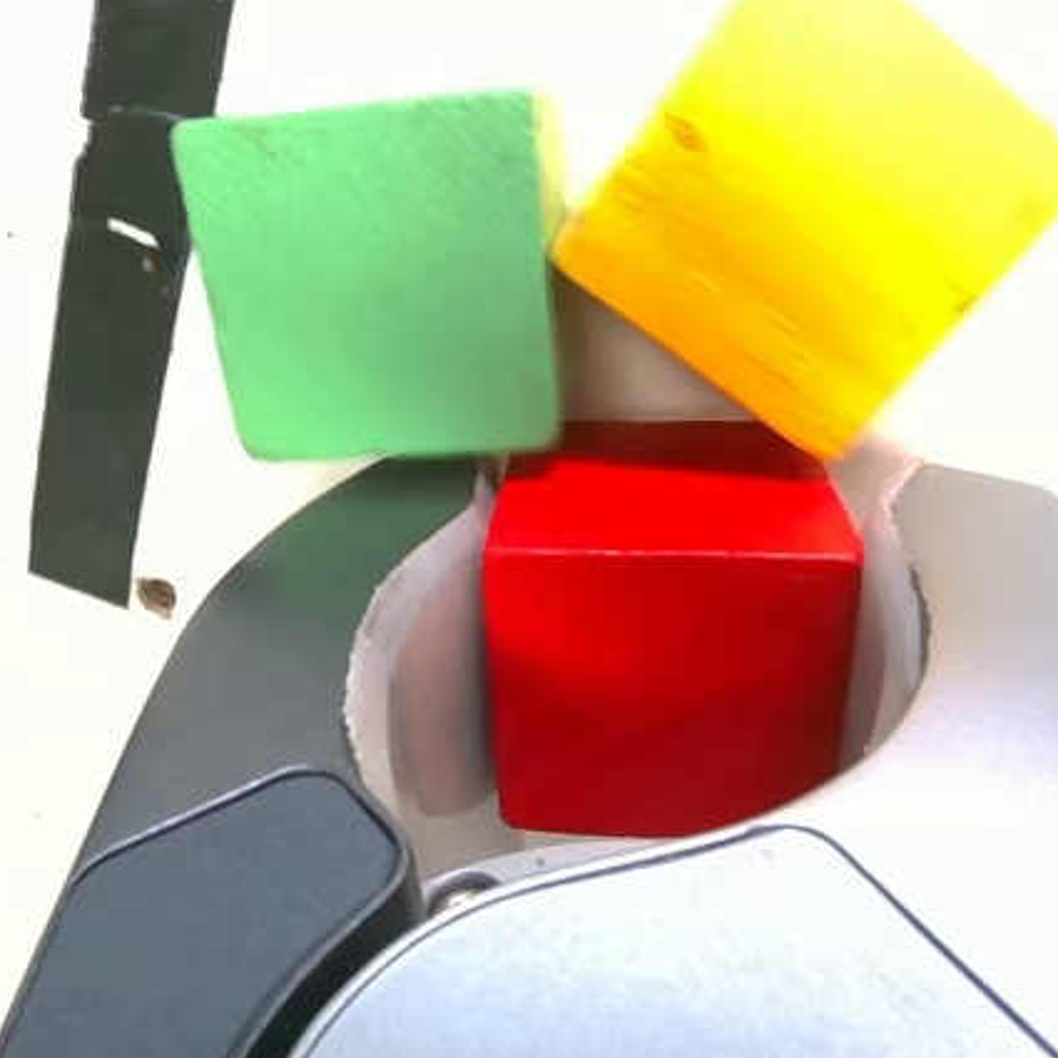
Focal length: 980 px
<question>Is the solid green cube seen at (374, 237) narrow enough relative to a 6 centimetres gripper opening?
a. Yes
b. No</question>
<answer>a. Yes</answer>
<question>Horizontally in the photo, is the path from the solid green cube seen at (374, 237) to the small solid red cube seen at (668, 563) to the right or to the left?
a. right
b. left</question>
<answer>a. right</answer>
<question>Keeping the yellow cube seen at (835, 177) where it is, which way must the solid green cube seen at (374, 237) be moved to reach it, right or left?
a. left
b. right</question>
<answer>b. right</answer>
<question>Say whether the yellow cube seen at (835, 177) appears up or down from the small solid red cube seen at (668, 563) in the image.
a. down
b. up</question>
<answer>b. up</answer>
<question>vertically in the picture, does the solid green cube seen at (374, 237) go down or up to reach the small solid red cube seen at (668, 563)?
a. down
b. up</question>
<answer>a. down</answer>
